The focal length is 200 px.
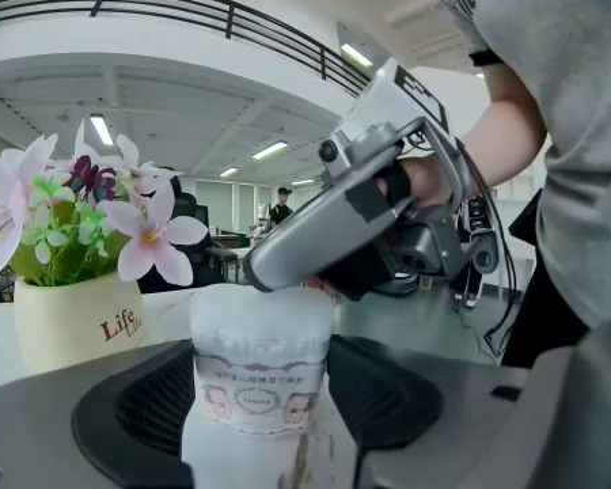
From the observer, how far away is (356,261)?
14.1 cm

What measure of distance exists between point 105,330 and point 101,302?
0.024m

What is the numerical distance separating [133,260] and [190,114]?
338.5cm

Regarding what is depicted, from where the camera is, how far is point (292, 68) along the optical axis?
1966 mm

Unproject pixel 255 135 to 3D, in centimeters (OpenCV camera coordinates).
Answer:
(-83.1, -198.4, 335.2)

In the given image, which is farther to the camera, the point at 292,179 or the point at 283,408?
the point at 292,179

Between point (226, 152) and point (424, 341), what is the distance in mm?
4538

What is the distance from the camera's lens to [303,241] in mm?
90

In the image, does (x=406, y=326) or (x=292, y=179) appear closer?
(x=406, y=326)

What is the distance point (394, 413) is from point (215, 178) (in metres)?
5.231

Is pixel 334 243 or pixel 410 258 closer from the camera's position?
pixel 334 243

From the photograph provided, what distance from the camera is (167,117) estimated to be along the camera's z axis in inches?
91.62

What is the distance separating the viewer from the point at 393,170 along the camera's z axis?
0.117 metres

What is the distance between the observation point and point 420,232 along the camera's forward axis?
0.131 m

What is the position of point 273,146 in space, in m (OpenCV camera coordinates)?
(-0.545, -1.846, 3.576)

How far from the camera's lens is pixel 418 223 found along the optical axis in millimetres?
134

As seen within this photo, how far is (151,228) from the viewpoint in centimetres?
10.9

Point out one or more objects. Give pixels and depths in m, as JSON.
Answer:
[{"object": "cotton swab container", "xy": [255, 408], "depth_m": 0.079}]
